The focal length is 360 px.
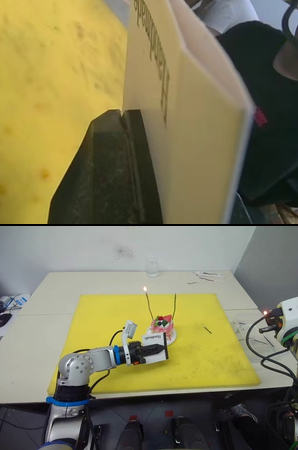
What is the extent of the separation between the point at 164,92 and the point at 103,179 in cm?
1.8

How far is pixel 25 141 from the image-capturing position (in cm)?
19.2

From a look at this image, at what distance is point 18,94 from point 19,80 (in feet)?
0.04

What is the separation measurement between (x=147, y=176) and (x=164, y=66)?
1.9 centimetres

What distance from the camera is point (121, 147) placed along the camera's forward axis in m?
0.07

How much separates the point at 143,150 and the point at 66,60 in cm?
21.7

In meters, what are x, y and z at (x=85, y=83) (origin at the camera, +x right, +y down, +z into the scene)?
(-0.048, -0.022, 0.277)

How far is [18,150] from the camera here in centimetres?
18.5

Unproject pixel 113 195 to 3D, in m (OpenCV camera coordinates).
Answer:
(-0.006, 0.014, 0.062)

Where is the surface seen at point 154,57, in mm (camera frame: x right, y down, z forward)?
(1, -10, 68)

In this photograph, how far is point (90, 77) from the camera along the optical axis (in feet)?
0.95

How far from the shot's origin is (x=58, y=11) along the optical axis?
306mm

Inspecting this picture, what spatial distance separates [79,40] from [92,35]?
0.101 feet

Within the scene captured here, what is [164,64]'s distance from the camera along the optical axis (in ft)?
0.21

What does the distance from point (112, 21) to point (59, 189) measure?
352 millimetres

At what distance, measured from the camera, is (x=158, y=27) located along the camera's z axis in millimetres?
67

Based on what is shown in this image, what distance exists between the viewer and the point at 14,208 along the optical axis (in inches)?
6.41

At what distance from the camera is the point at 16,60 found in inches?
8.78
